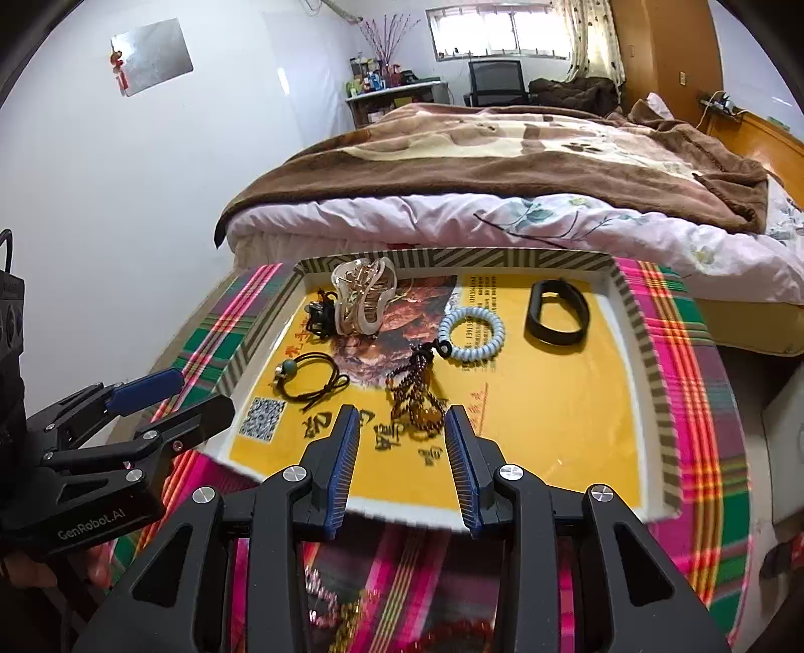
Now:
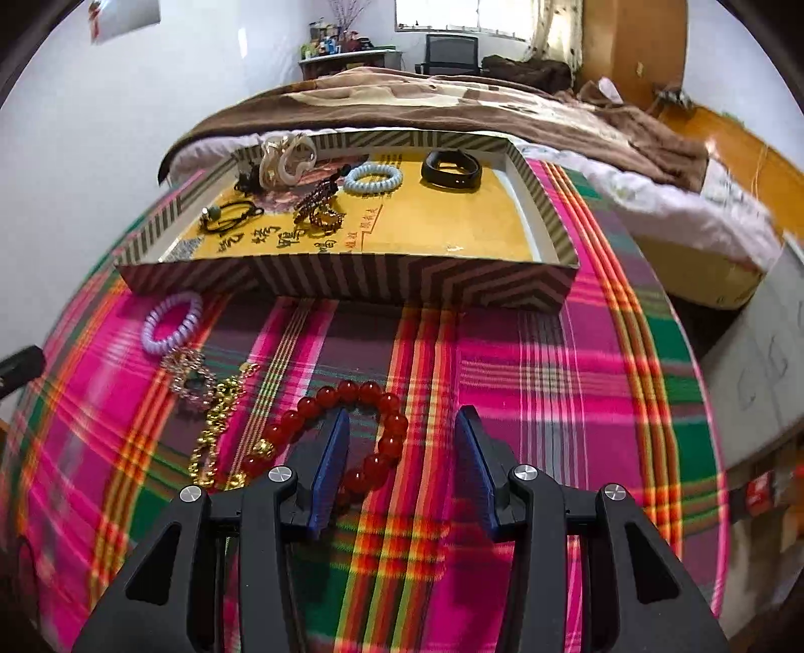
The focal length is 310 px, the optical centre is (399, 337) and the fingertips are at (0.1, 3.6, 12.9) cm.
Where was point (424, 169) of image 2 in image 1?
[528, 321]
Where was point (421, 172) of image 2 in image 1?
[525, 323]
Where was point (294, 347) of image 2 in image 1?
[411, 579]
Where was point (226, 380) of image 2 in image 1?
[348, 603]
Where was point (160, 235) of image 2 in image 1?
[231, 392]
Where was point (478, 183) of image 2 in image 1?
[586, 336]
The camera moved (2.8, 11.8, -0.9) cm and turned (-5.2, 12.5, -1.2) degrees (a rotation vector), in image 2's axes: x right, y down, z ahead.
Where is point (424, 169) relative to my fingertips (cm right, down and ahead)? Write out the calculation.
In image 1: (528, 321)
Lens distortion: too large to triangulate
Estimated depth ≈ 24.5 cm
Right of the camera ≈ 2.2 cm
Down from the camera ≈ -14.9 cm
Offset = (right, down, depth) - fingertips = (2.2, -14.9, 24.5) - (0.1, 3.6, 12.9) = (2.1, -18.5, 11.6) cm
Between the fingers? no
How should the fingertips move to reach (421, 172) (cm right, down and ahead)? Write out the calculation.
In image 1: (525, 323)
Lens distortion: too large to triangulate
Estimated depth ≈ 25.1 cm
Right of the camera ≈ 2.0 cm
Down from the camera ≈ -14.9 cm
Offset = (right, down, depth) - fingertips = (2.0, -14.9, 25.1) - (0.1, 3.6, 12.9) = (1.9, -18.5, 12.2) cm
Between the fingers? no
